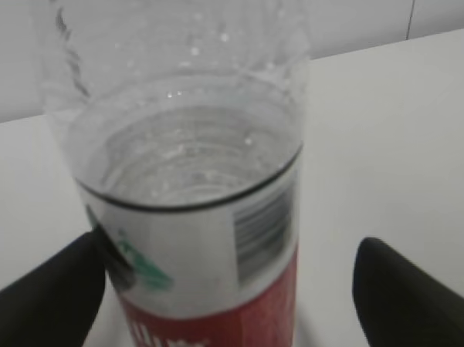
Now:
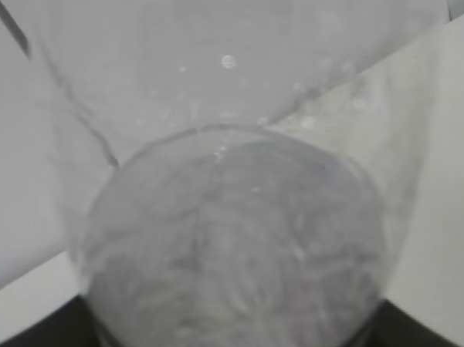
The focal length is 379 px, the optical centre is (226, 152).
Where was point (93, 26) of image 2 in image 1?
out of view
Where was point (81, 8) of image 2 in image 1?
out of view
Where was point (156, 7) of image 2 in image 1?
out of view
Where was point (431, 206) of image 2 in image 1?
[346, 168]
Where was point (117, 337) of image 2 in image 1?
on the gripper
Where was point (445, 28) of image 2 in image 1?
[401, 44]
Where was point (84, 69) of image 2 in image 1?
out of view
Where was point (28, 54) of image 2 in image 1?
out of view
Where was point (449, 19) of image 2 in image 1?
[406, 39]
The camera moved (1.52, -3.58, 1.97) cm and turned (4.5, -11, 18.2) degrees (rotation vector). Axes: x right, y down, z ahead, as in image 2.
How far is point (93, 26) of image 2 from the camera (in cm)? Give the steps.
In image 1: out of view, so can't triangulate
Estimated depth ≈ 31.0 cm
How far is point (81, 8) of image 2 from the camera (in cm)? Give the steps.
In image 1: out of view, so can't triangulate
Estimated depth ≈ 30.3 cm
